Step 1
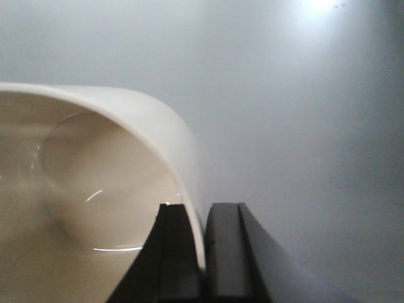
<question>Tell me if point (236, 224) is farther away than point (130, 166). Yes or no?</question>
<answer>No.</answer>
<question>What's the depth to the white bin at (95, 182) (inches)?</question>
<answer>About 6.7 inches.</answer>
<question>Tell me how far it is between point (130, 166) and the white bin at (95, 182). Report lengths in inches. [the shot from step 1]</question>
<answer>About 0.9 inches.</answer>
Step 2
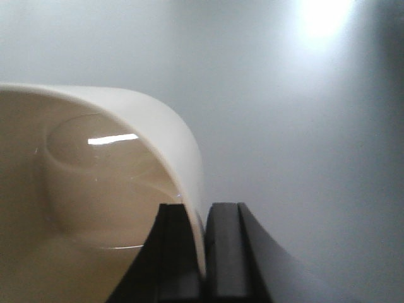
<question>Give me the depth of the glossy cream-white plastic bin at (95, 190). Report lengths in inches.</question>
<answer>About 6.9 inches.</answer>
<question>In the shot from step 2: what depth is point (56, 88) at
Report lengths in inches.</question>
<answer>About 4.3 inches.</answer>
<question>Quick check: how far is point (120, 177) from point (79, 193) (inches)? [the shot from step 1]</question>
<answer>About 1.0 inches.</answer>
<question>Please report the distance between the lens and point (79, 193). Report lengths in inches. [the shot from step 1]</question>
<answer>About 6.8 inches.</answer>
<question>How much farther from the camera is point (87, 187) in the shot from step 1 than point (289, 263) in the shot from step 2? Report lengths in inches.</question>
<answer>3.7 inches.</answer>
